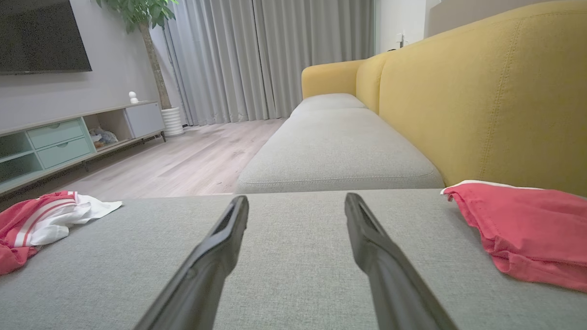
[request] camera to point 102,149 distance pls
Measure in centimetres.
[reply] 218.4 centimetres
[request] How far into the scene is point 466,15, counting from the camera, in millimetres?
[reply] 1097 millimetres
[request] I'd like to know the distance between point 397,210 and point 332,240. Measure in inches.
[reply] 4.9 inches
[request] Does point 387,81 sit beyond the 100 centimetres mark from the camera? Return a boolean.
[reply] true
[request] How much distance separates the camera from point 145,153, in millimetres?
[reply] 2555 millimetres
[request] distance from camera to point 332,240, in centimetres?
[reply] 29.6 centimetres
